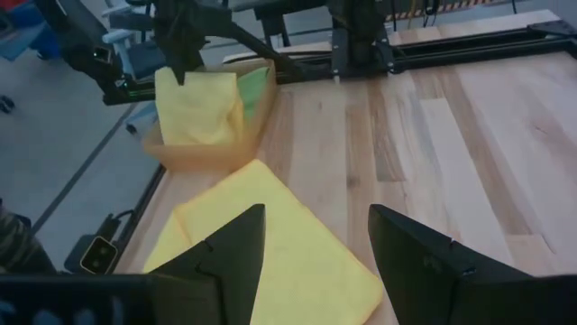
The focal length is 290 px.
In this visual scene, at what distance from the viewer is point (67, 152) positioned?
2274 millimetres

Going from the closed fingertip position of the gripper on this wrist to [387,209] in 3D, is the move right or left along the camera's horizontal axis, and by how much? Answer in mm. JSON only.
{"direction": "right", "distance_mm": 22}

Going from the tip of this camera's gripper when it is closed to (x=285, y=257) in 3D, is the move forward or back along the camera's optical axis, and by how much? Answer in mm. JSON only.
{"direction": "forward", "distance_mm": 253}

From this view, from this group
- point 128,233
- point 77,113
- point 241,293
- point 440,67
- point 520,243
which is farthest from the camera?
point 77,113

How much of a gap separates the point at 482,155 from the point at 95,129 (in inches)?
109.82

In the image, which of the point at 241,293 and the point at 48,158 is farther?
the point at 48,158

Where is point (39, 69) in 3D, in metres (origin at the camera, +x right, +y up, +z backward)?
(-3.253, 1.230, -3.767)

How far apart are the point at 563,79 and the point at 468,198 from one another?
31.2cm

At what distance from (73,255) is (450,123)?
1.870 ft

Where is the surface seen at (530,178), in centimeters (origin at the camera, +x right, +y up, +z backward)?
(30.8, -1.7, -37.2)

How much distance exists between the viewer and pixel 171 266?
2.41 inches

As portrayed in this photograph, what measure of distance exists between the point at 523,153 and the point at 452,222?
0.523 ft

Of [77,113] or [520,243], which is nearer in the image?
[520,243]

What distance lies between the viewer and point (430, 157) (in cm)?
42.9

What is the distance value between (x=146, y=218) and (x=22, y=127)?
127.82 inches

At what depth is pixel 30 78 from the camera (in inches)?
142.55

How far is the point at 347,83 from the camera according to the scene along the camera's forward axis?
60.2 cm

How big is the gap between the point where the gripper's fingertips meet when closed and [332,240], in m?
0.270

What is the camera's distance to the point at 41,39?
3.585 meters

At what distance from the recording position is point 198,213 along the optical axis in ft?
1.429

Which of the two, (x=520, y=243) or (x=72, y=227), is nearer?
(x=520, y=243)

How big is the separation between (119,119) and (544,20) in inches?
106.61

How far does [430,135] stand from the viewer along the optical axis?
0.457m

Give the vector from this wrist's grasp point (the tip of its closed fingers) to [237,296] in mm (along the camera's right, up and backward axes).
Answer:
(-23, -13, 39)

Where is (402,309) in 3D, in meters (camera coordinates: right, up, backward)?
(0.031, -0.040, -0.081)

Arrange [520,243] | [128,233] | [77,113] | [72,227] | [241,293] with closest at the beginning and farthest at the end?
[241,293] → [520,243] → [128,233] → [72,227] → [77,113]

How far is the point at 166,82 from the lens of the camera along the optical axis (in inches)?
18.16
